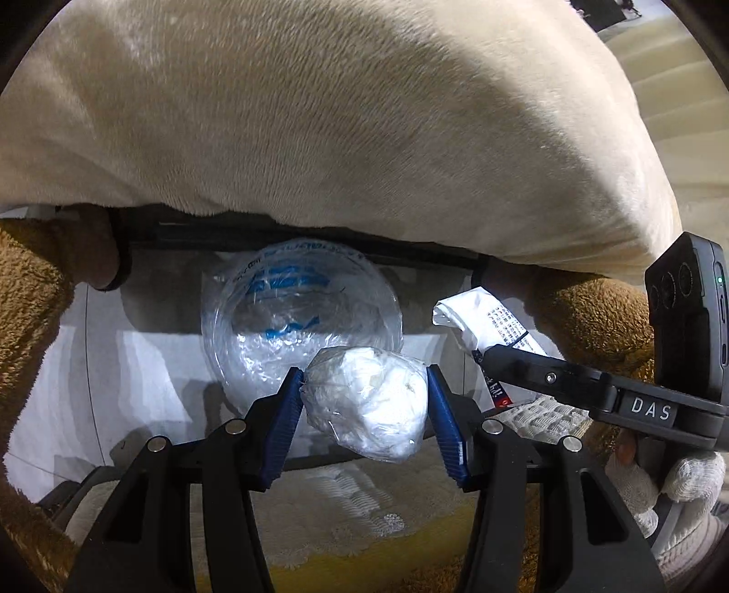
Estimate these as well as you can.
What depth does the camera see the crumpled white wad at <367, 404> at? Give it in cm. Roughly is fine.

9 cm

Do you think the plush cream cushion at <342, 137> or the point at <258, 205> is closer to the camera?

the plush cream cushion at <342, 137>

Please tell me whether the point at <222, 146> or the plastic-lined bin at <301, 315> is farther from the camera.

the plastic-lined bin at <301, 315>

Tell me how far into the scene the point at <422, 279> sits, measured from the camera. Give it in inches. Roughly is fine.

22 in

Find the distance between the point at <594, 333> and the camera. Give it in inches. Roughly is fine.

11 in

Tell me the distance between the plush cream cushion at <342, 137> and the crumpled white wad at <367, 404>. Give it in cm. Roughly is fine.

9 cm

